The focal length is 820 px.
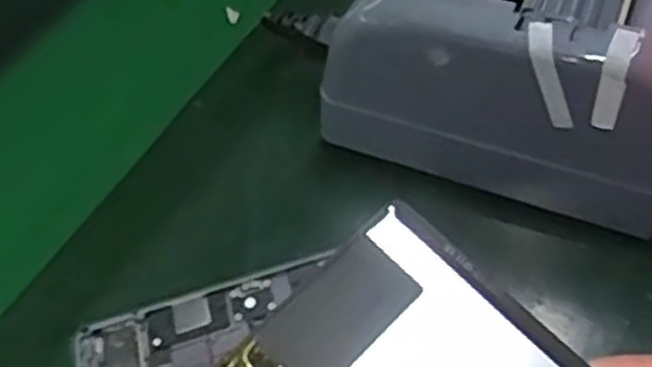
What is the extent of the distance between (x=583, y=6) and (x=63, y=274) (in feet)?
1.020

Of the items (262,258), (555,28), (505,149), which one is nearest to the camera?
(555,28)

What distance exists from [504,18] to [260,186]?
7.54 inches

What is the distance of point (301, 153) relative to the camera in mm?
484

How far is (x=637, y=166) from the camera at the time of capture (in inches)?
14.65

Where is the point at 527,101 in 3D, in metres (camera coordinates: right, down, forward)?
(0.093, -0.038, 0.372)

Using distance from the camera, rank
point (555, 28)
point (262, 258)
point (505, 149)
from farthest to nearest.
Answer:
point (262, 258) → point (505, 149) → point (555, 28)

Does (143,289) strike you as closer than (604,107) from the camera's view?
No

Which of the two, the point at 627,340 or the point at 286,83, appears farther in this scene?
the point at 286,83

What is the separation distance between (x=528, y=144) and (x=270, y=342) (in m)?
0.152

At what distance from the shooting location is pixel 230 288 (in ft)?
1.419

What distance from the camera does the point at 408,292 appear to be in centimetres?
36.7

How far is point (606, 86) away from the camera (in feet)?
1.102

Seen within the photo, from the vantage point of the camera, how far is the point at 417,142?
436 mm

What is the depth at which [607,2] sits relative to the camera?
357 millimetres

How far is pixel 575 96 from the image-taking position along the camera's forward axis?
1.150 feet

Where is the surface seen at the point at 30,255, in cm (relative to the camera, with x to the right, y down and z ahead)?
(-21.5, 5.1, 67.2)

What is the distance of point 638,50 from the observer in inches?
12.67

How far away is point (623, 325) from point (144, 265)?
0.855 ft

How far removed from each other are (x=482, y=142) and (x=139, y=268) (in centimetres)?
20.2

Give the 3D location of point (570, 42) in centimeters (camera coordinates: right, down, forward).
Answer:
(10.3, -5.9, 33.4)

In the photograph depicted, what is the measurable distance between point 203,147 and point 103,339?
130mm

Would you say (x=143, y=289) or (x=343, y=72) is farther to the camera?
(x=143, y=289)
